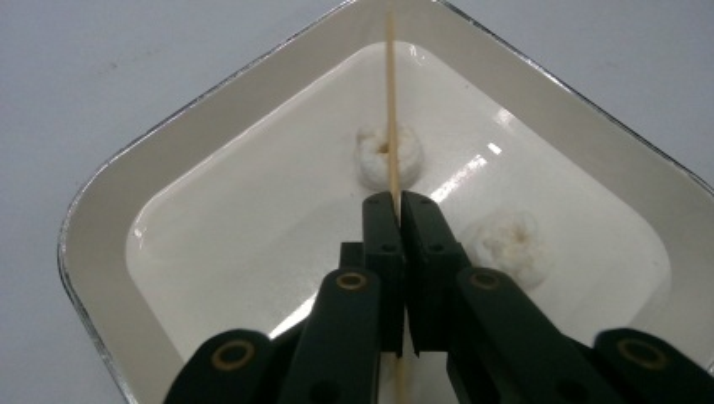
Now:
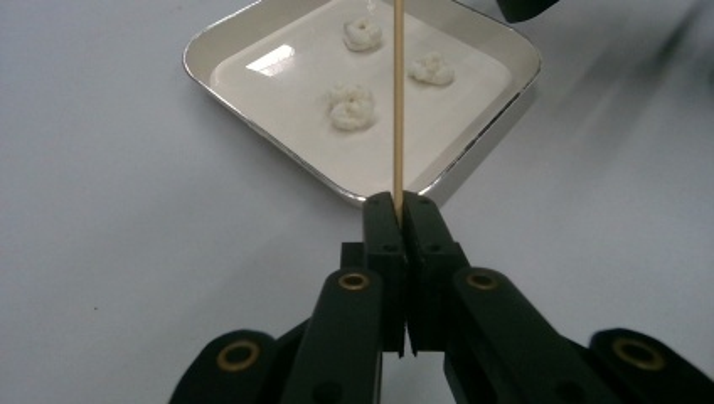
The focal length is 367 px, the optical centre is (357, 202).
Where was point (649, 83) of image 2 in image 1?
out of view
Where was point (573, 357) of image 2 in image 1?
on the gripper
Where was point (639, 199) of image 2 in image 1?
out of view
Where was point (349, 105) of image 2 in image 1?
hidden
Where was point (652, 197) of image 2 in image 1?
out of view
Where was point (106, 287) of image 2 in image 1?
out of view
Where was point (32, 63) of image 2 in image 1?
out of view
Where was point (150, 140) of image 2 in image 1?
[18, 365]
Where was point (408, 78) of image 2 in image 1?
hidden
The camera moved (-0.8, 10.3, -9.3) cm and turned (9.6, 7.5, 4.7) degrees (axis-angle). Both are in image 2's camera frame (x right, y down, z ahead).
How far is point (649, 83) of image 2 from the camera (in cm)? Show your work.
Match in image 1: out of view, so can't triangulate
Estimated depth: about 21.8 cm
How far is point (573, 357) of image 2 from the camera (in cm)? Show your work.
Match in image 1: it moves with the camera, so can't triangulate
Estimated depth: about 5.1 cm
